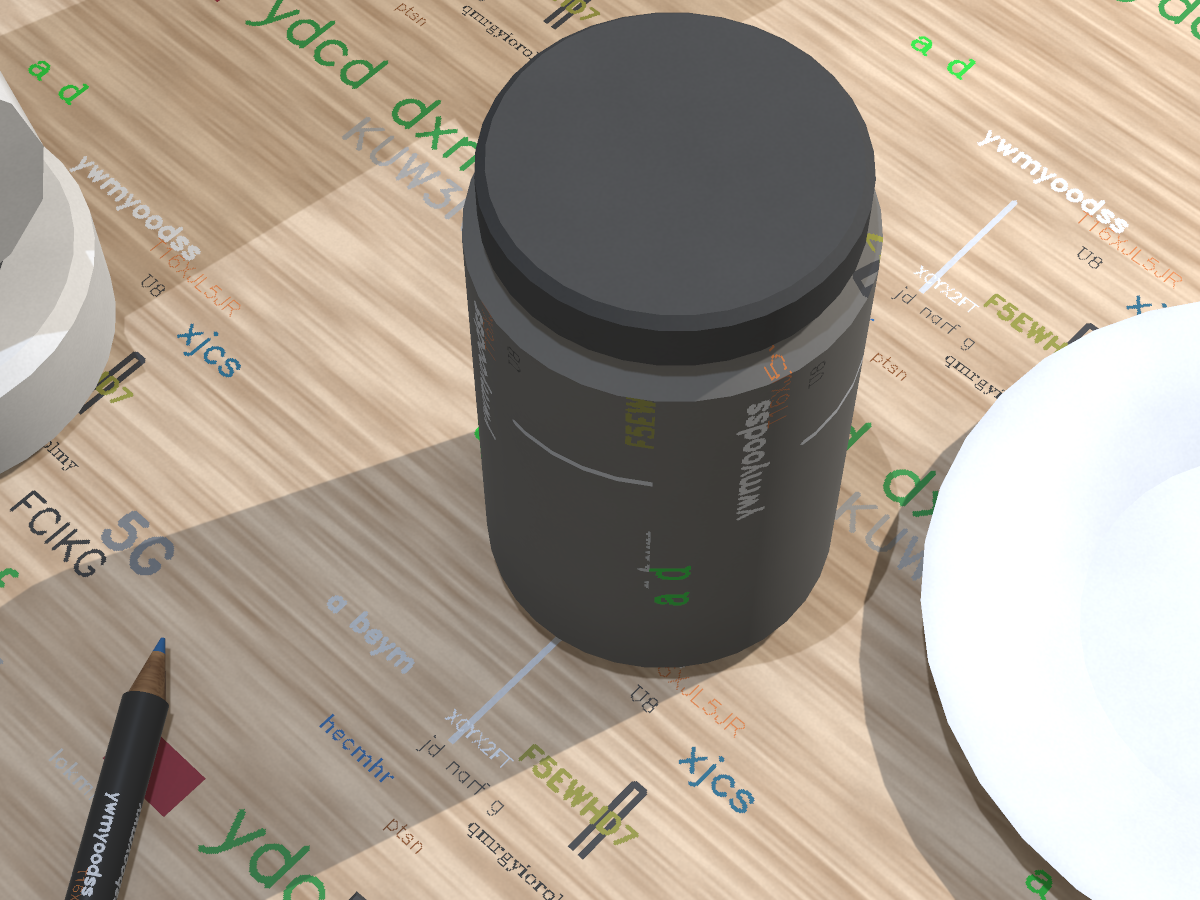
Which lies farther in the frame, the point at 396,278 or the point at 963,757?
the point at 396,278

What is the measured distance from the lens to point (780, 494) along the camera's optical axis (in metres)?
0.46

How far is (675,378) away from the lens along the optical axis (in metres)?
0.41

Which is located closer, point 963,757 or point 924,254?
point 963,757

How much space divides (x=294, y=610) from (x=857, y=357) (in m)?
0.15

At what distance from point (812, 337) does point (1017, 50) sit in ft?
0.72

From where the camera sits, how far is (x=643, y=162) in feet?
1.37

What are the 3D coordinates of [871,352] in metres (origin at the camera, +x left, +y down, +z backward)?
(-0.066, -0.024, -0.559)

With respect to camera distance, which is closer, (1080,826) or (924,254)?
(1080,826)

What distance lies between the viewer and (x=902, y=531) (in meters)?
0.53

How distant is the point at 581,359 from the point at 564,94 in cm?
5.0

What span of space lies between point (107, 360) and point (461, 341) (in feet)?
0.28

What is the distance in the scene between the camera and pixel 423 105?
59.9 cm

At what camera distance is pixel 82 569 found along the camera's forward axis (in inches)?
20.83

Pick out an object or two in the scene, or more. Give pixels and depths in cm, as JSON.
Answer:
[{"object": "jar", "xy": [668, 330], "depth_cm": 40.1}]

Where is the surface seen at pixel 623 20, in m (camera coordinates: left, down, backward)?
(-0.004, -0.081, -0.435)

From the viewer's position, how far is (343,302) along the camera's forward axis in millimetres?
567

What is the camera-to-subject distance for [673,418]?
0.42 meters
